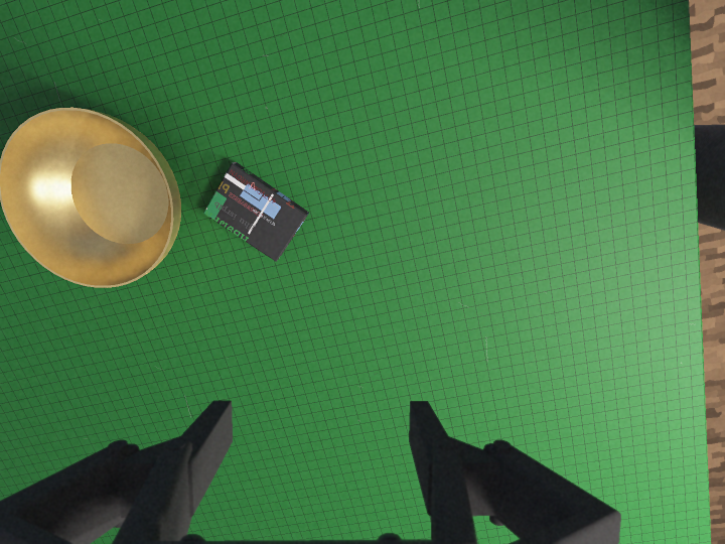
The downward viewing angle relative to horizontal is 72 degrees.
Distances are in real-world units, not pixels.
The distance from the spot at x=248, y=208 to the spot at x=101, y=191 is 10.2 cm.
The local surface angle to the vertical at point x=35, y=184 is 33 degrees.
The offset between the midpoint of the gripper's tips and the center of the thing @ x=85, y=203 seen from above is 16.8 cm.
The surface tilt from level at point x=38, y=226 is 68 degrees.
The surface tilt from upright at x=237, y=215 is 90 degrees.
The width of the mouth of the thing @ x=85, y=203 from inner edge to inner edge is 10.4 cm.
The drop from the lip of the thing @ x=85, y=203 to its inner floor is 3.4 cm.
